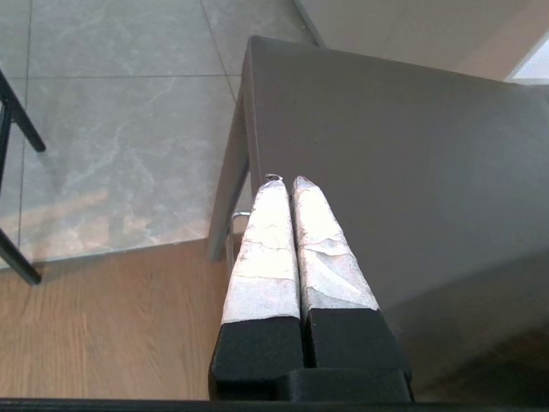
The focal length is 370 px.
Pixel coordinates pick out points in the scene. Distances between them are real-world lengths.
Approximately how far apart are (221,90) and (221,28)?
1.197 ft

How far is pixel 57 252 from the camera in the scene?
0.807m

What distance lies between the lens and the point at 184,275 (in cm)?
85.6

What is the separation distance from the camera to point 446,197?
361 mm

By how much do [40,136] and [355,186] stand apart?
0.957 m

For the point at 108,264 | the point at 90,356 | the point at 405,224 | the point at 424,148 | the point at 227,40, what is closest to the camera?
the point at 405,224

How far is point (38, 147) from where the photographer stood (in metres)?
0.923

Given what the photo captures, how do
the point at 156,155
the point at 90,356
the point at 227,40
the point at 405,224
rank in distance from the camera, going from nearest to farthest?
the point at 405,224, the point at 90,356, the point at 156,155, the point at 227,40

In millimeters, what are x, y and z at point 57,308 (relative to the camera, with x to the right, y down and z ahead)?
(-452, 212, 746)

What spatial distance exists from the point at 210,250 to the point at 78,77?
0.716m

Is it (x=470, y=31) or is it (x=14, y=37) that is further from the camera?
(x=14, y=37)

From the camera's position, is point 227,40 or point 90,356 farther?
point 227,40

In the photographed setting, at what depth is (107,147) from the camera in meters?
1.000

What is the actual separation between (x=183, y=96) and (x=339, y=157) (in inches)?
37.35

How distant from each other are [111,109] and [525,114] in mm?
1010

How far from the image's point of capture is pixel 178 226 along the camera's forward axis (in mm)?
920

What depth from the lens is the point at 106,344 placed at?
0.735m

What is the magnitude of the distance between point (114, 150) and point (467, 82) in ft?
2.804

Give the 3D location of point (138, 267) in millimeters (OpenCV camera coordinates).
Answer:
(-314, 141, 838)

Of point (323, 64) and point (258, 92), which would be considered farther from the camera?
point (323, 64)

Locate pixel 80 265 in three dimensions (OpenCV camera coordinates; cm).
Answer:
(-43.4, 13.2, 80.6)

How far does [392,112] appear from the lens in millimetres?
410

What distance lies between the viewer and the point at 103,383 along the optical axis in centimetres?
69.7
